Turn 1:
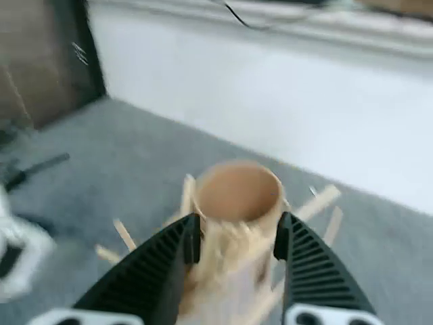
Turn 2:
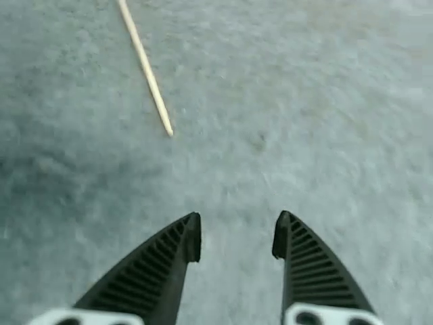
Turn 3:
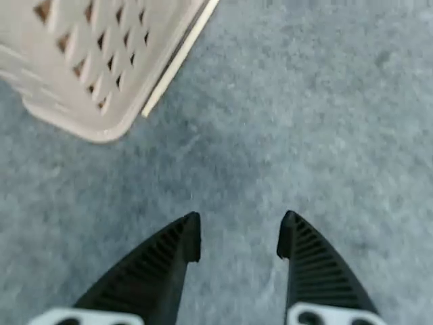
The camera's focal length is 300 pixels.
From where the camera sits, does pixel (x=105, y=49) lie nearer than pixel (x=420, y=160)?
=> Yes
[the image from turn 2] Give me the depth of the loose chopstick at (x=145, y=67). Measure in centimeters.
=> It's 25.5 centimetres away.
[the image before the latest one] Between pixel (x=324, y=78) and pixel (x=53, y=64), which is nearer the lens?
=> I'd say pixel (x=53, y=64).
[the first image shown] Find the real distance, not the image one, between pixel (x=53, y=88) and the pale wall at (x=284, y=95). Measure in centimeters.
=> Looks like 53.4 centimetres.
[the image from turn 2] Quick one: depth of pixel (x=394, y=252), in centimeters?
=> Roughly 24.8 centimetres.
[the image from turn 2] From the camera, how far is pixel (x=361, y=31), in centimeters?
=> 32.2 centimetres or so.
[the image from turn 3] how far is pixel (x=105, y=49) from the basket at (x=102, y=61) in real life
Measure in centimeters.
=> Approximately 0.6 centimetres.
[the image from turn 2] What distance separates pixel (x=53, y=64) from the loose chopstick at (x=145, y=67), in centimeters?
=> They're about 7.0 centimetres apart.
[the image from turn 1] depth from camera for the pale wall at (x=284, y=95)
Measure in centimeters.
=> Somewhere near 50.4 centimetres.
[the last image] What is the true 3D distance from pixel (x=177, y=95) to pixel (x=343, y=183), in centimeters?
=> About 11.6 centimetres.
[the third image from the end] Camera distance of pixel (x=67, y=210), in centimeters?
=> It's roughly 47.4 centimetres from the lens.
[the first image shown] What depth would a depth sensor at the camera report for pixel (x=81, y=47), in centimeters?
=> Maybe 69.2 centimetres.
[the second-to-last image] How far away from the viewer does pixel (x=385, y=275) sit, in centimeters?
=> Pixel (x=385, y=275) sits about 23.9 centimetres away.
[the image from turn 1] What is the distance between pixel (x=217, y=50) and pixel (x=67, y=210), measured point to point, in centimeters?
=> It comes to 36.1 centimetres.
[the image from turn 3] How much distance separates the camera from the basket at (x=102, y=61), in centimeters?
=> It's 14.1 centimetres away.
